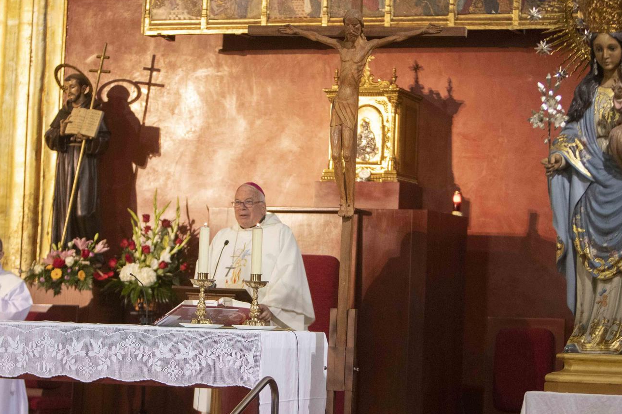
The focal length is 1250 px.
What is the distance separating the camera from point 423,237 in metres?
8.82

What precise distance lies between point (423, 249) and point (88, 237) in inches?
112

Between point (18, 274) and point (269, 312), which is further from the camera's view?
point (18, 274)

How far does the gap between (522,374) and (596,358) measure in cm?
208

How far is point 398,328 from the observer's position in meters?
8.79

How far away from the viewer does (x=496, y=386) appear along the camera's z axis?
8.79m

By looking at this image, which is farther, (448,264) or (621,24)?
(448,264)

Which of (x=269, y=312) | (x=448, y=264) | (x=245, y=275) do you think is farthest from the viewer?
(x=448, y=264)

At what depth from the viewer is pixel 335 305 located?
334 inches

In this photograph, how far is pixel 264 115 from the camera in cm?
1022

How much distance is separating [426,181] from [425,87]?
75 centimetres

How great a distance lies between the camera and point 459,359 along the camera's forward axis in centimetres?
943

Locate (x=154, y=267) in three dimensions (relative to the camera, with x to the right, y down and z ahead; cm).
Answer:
(-116, 45, 924)

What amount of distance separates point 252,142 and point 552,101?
306cm

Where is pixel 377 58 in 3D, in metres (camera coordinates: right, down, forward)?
(0.52, -1.18, 9.99)

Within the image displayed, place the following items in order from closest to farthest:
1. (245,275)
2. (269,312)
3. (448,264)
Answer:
(269,312) < (245,275) < (448,264)

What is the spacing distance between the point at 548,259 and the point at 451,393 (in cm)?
128

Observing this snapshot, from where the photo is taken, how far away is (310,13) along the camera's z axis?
9841 millimetres

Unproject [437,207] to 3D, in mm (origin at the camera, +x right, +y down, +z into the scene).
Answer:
(984, 8, 9757)

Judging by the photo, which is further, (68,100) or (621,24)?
(68,100)

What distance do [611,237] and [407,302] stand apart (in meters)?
2.24

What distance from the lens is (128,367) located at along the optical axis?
5.86 m

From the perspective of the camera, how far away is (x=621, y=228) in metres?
6.79
